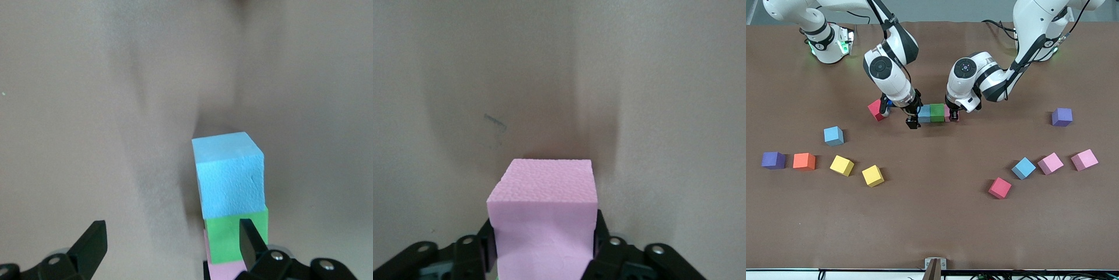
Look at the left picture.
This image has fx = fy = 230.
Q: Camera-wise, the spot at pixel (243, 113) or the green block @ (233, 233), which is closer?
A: green block @ (233, 233)
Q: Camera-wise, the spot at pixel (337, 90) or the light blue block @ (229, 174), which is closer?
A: light blue block @ (229, 174)
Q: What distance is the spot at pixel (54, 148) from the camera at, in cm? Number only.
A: 24.2
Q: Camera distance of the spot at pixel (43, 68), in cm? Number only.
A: 21.3
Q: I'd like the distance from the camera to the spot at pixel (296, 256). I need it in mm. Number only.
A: 304
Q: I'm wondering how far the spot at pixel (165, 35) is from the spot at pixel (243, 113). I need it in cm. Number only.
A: 10.7
